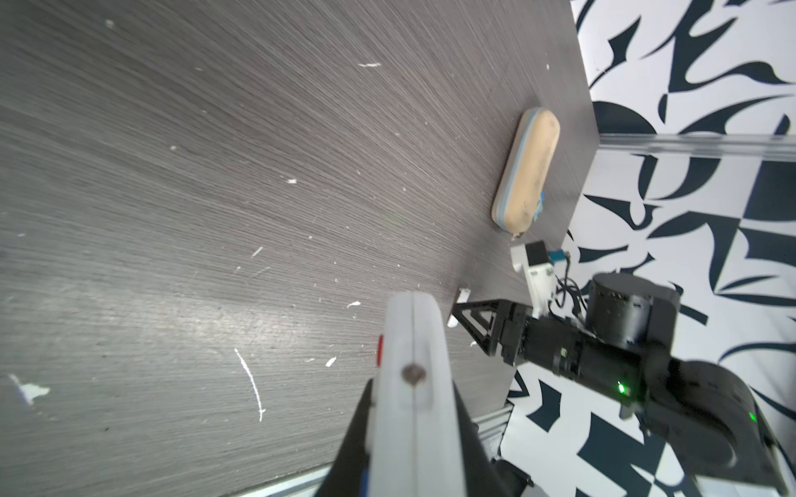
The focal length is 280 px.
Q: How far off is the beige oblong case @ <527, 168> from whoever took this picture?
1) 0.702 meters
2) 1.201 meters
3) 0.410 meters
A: 3)
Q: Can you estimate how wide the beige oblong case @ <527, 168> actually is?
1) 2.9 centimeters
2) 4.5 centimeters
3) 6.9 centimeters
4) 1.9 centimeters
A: 3)
